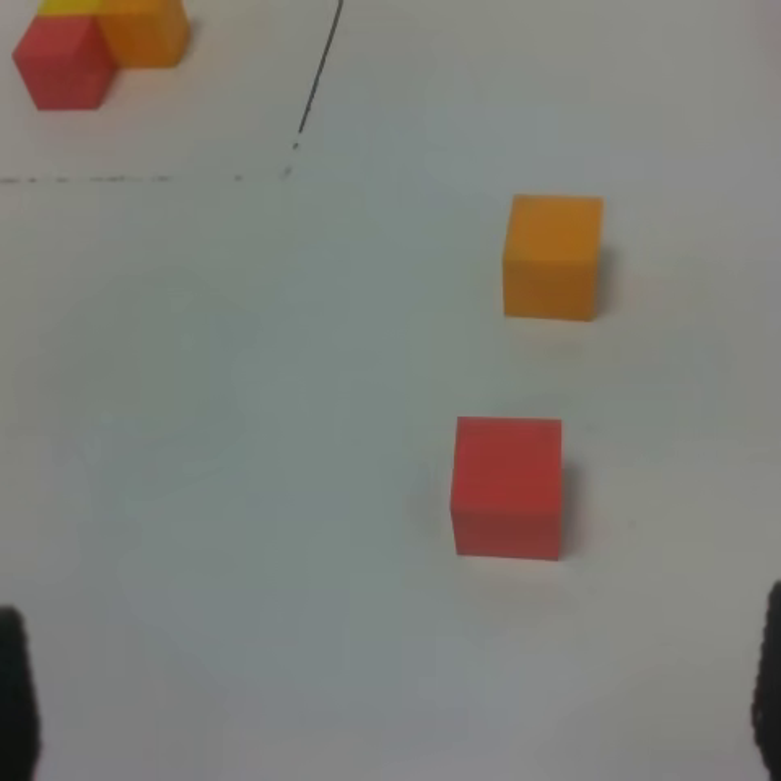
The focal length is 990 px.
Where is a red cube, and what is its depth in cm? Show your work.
Position in the image: (508, 485)
Edges: (505, 557), (510, 418)
Span in pixels = √((510 − 505)² + (557 − 418)²) = 139 px
Physical span ≈ 5.4 cm
Distance = focal length × physical span ÷ span in pixels = 990 × 5.4 ÷ 139 = 38.5 cm
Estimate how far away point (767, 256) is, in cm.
46.5
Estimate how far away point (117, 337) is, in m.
0.490
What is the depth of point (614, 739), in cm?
34.2
